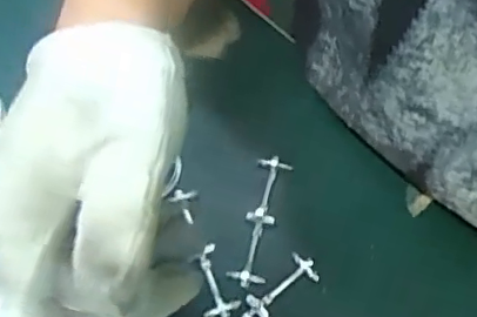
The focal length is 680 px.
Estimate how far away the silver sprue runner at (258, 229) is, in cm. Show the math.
Edge pixels: (279, 157), (243, 288)
True size ≈ 7.0 cm
Size in the image = √((279 - 243)² + (288 - 157)²) = 136 px
Distance = focal length × true size / size in the image = 680 × 7.0 / 136 = 35.0 cm
